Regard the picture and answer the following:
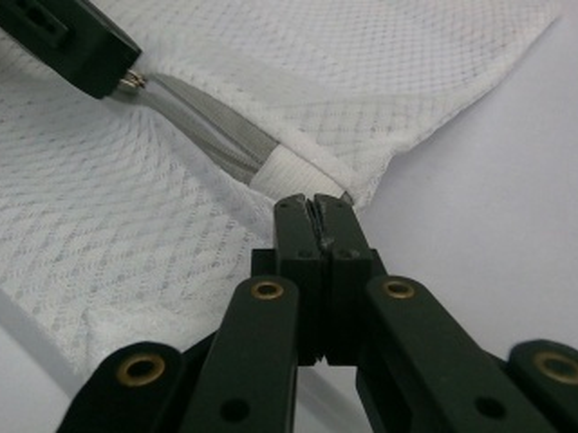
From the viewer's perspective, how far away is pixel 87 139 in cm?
17.4

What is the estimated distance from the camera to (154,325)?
4.28 inches

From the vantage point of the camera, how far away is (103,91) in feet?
0.474

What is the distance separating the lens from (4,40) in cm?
19.5

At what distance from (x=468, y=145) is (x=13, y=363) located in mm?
203

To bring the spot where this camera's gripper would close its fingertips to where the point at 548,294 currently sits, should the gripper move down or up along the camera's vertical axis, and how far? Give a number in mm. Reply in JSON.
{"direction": "down", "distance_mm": 23}

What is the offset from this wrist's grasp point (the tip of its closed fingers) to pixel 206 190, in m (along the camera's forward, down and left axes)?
(0.042, -0.017, 0.040)

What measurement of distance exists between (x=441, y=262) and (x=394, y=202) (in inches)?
1.21

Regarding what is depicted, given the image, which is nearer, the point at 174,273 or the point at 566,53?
the point at 174,273

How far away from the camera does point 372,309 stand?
69 mm

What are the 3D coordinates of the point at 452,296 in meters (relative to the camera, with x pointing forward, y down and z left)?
(0.143, 0.029, -0.060)

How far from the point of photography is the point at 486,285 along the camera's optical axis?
0.483ft

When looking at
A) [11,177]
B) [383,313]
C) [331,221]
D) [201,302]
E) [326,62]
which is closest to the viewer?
[383,313]

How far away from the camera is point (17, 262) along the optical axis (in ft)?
0.429

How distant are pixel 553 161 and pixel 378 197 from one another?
0.316 ft

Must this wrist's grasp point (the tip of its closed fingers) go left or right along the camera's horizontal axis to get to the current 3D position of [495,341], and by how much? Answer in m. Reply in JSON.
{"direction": "right", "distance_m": 0.063}

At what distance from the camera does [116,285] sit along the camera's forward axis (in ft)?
0.397

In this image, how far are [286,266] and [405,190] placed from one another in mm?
107

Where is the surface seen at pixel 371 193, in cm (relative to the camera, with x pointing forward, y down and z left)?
(14.5, -0.8, -3.0)

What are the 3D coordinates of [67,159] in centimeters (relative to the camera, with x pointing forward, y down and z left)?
(16.9, -2.5, 9.6)

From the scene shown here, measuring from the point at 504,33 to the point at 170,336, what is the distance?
10.75 inches

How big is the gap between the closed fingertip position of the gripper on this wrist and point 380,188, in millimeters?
67

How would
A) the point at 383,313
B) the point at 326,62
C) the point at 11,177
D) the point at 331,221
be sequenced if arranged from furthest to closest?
1. the point at 326,62
2. the point at 11,177
3. the point at 331,221
4. the point at 383,313

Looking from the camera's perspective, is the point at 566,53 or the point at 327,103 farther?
the point at 566,53

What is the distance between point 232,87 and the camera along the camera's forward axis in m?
0.173

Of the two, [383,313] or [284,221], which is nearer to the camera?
[383,313]

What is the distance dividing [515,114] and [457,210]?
0.082m
